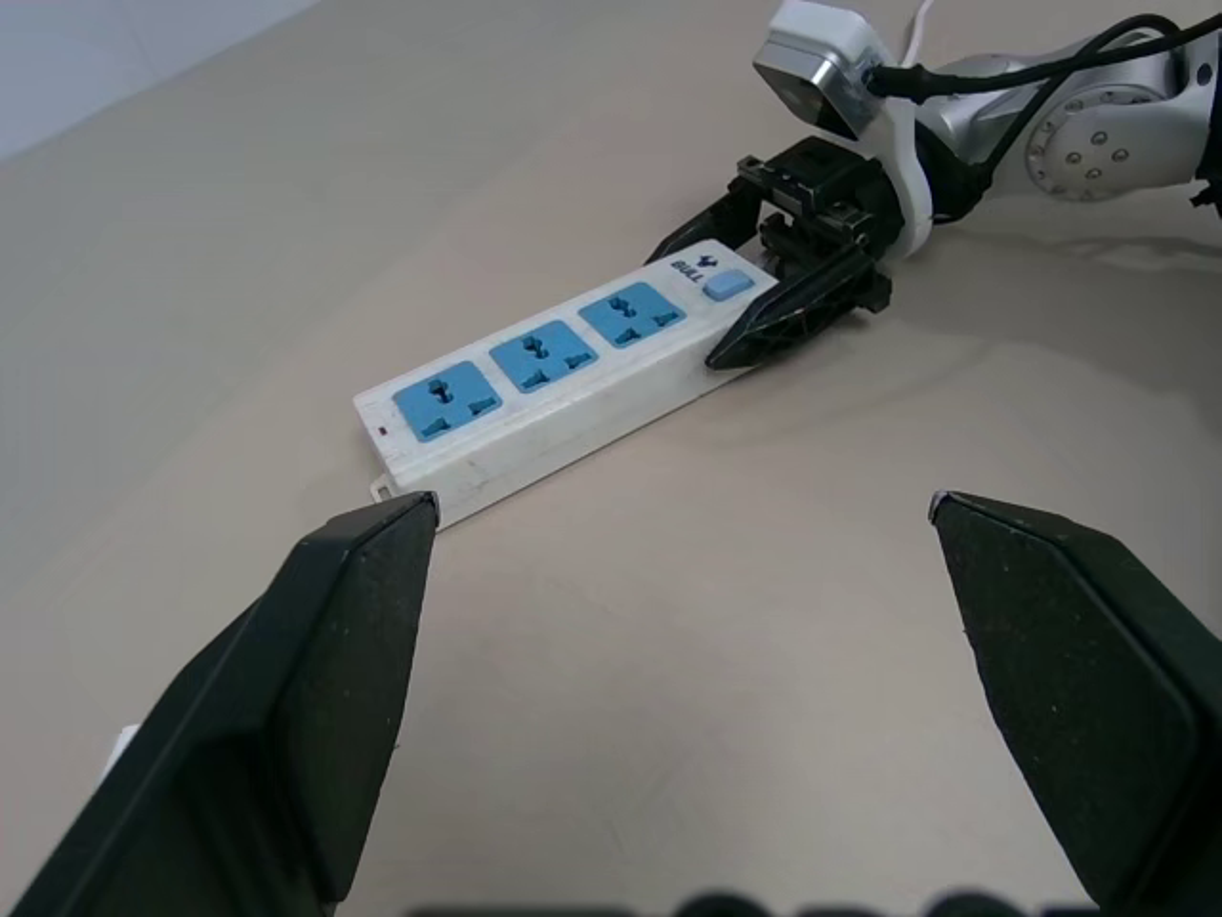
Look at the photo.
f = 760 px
1. Roughly how long would you say the strip is? Tell me briefly.
It's 17.6 centimetres long.
2. What's the range from the camera to the strip? Tell me briefly.
Close to 29.6 centimetres.
